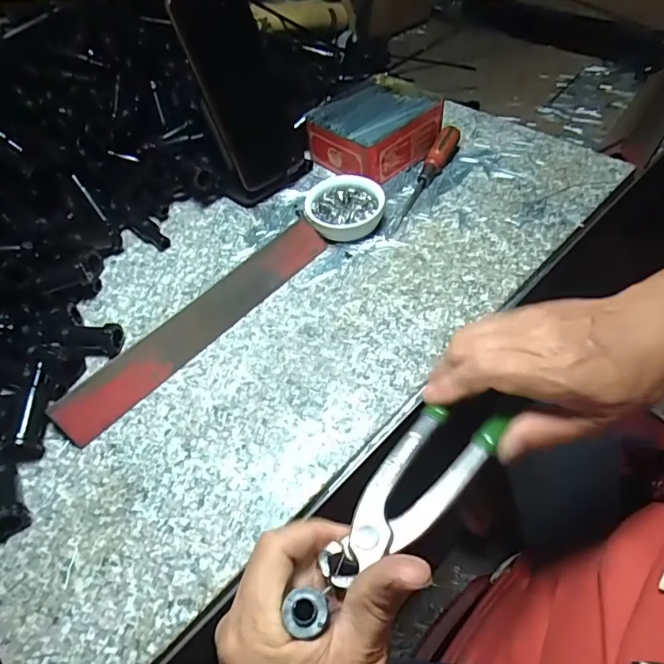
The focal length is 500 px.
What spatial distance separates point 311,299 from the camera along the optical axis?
16.86 inches

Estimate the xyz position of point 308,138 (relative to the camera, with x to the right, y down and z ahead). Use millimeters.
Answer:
(-25, -209, 544)

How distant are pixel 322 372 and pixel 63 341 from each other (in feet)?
0.690

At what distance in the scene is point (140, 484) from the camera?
1.093 ft

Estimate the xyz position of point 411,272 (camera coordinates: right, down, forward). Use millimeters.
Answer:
(70, -51, 436)

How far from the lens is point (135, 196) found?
0.508m

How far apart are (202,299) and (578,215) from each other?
35.0 centimetres

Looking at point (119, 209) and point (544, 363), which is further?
point (119, 209)

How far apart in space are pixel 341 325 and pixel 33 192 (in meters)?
0.320

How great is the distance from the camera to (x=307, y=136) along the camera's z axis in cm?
54.5

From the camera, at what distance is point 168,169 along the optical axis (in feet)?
1.673

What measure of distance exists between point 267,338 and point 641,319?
259 millimetres

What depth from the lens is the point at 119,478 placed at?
33.7 centimetres

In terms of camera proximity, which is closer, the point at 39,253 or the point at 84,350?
the point at 84,350

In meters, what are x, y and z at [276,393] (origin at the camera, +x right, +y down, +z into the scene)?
(-0.041, 0.046, 0.370)

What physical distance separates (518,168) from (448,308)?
20.9 centimetres

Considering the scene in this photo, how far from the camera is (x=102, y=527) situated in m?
0.317

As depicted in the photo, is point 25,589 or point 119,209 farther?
point 119,209

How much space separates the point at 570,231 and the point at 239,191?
0.322 m

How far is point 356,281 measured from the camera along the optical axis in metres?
0.437

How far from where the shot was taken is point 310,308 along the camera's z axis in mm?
422

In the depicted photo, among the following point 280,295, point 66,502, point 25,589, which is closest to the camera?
point 25,589

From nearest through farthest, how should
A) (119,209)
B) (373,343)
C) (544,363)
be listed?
(544,363), (373,343), (119,209)
